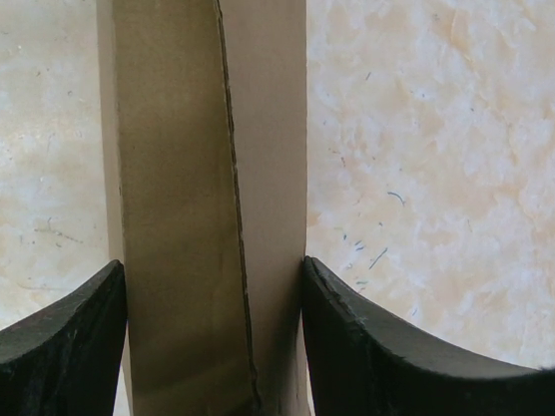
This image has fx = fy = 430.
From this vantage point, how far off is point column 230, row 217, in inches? 5.1 inches
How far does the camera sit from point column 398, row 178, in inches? 15.0 inches
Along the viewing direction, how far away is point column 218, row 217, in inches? 5.1 inches
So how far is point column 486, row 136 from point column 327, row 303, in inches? 14.3 inches
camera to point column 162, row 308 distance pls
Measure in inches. 5.2 inches
